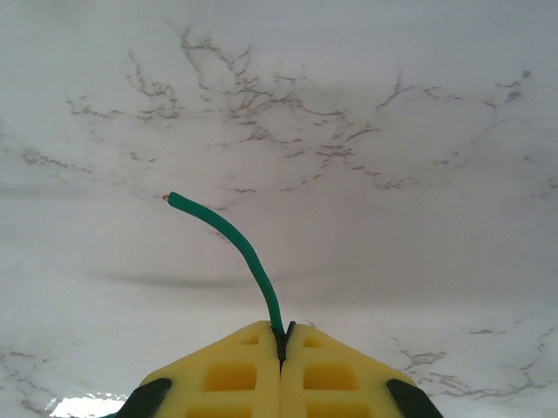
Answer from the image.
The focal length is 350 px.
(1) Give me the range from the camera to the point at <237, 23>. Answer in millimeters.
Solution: The depth of the point at <237, 23> is 145 millimeters.
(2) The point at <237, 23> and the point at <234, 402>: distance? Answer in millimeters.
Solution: The segment joining the point at <237, 23> and the point at <234, 402> has a length of 143 millimeters.
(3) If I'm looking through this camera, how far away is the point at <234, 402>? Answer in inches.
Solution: From where the picture was taken, the point at <234, 402> is about 2.3 inches away.
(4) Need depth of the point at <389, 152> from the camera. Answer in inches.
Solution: The distance between the lens and the point at <389, 152> is 5.6 inches.
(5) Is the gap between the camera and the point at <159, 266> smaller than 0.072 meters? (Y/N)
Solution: N
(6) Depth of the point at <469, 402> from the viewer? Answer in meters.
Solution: From the viewpoint of this photo, the point at <469, 402> is 0.140 meters away.
